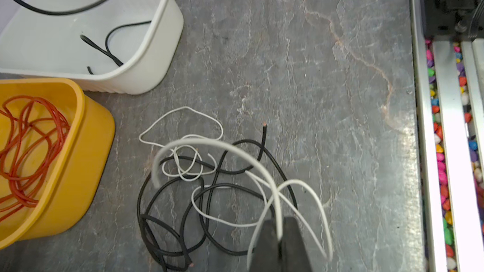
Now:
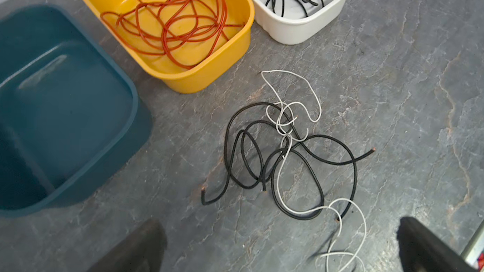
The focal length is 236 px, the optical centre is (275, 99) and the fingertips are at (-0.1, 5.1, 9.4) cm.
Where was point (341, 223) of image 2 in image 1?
[300, 214]
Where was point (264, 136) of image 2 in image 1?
[181, 195]
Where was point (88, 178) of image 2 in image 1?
out of view
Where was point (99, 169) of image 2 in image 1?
out of view
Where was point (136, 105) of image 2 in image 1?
out of view
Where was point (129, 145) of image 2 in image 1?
out of view
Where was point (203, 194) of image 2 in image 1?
out of view
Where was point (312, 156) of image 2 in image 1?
[236, 174]
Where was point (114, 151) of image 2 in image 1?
out of view
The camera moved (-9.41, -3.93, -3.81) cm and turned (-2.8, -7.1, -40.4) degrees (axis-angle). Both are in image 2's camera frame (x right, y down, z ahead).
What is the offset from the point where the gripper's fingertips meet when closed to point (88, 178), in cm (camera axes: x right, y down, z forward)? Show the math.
Same point in image 1: out of view, so can't triangulate
Estimated depth: about 24.5 cm
Right of the camera: about -19.5 cm
Down from the camera: about 7.7 cm
Offset = (right, down, depth) - fingertips = (-19.5, 7.7, 24.5) - (-0.1, 5.1, 9.4) = (-19.4, 2.6, 15.1) cm
Between the fingers? no
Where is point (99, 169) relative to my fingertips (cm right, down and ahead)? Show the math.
Same point in image 1: out of view, so can't triangulate
Estimated depth: about 25.1 cm
Right of the camera: about -18.7 cm
Down from the camera: about 7.0 cm
Offset = (right, down, depth) - fingertips = (-18.7, 7.0, 25.1) - (-0.1, 5.1, 9.4) = (-18.6, 1.9, 15.7) cm
Between the fingers? no
